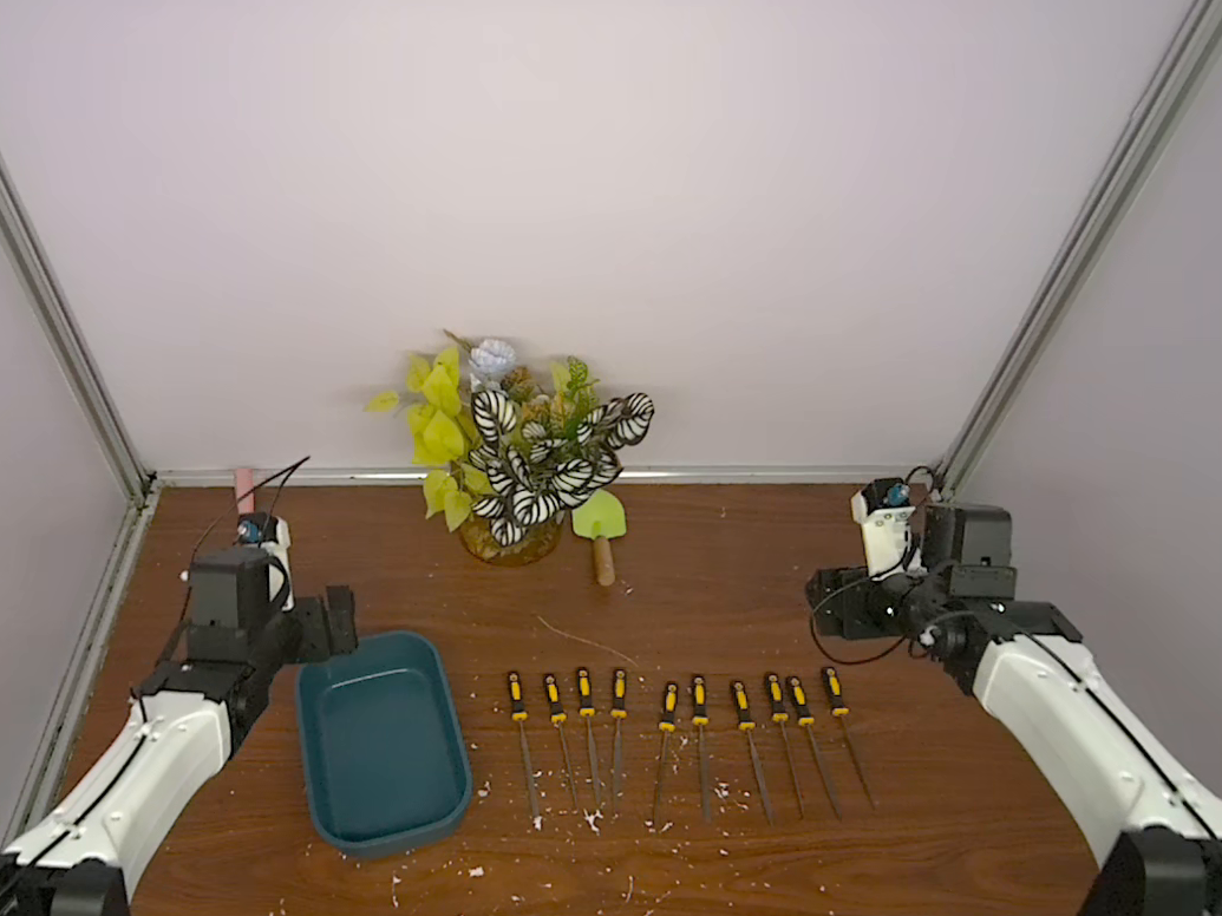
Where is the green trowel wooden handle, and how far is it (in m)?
(603, 521), 1.193 m
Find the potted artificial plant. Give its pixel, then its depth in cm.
(504, 452), 90.1 cm
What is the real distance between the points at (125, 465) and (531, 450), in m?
0.658
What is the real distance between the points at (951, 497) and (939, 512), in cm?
66.3
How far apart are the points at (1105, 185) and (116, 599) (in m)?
1.269
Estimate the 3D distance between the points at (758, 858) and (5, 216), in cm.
106.1
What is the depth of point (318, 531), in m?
1.189
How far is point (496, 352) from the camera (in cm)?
100.0
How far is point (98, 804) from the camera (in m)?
0.501
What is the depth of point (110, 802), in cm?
50.3
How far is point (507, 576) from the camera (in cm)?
113.4
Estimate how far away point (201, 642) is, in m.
0.685
